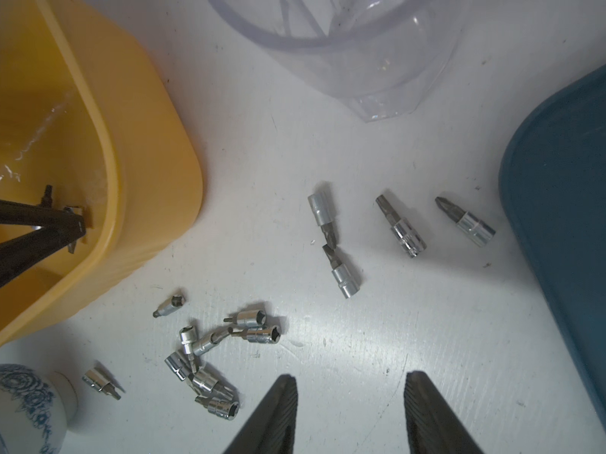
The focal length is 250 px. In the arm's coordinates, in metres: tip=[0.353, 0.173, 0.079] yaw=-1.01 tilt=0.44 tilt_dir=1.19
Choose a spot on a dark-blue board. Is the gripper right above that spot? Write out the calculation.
Dark-blue board: at (590, 169)
Spot straight below the gripper: (363, 308)
Gap right in the picture ≈ 0.106 m
Gap up in the picture ≈ 0.077 m
Picture right, in the arm's axes = (cos(yaw), sin(yaw)) = (cos(-1.01), sin(-1.01)) = (0.532, -0.847)
Picture up, in the arm's axes = (-sin(yaw), cos(yaw)) = (0.847, 0.532)
Move = gap right × picture right + gap up × picture up = 0.106 × (0.532, -0.847) + 0.077 × (0.847, 0.532) = (0.122, -0.049) m
Target = tip + move = (0.353, 0.173) + (0.122, -0.049) = (0.475, 0.124) m
Length of the move = √(0.122² + (-0.049)²) = 0.131 m
Lined up (within 0.02 m)? 0.131 ≥ 0.02, so no
